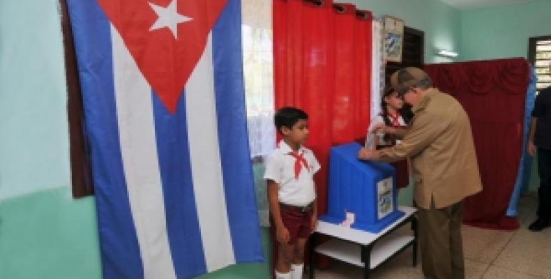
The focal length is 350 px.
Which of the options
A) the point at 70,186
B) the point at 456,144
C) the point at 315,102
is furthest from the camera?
the point at 315,102

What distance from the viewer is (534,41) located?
4684mm

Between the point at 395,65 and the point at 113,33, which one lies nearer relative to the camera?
the point at 113,33

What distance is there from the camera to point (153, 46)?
1546 mm

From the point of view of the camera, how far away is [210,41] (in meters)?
1.75

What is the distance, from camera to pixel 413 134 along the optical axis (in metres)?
2.05

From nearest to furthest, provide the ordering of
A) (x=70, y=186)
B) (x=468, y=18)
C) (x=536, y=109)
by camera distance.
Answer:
(x=70, y=186) → (x=536, y=109) → (x=468, y=18)

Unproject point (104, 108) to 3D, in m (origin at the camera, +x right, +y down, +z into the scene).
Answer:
(-0.69, -0.12, 1.42)

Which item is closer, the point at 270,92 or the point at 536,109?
the point at 270,92

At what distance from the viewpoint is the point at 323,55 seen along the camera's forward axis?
2.41m

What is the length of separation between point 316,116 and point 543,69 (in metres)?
4.01

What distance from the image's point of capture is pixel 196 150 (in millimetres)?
1745

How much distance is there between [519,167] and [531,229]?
600 millimetres

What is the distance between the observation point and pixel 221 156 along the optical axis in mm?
1844

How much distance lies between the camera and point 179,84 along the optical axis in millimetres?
1648

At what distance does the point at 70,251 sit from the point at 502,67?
12.0 feet

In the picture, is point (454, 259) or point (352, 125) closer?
point (454, 259)

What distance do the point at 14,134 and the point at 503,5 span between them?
570 cm

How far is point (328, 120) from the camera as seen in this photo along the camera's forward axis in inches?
98.0

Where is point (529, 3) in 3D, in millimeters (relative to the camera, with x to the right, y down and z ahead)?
(3352, -1798, 4676)

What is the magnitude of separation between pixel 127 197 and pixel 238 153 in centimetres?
60

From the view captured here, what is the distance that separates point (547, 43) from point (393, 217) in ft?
13.0

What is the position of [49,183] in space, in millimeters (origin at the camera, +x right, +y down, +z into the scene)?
(-868, 170, 1359)
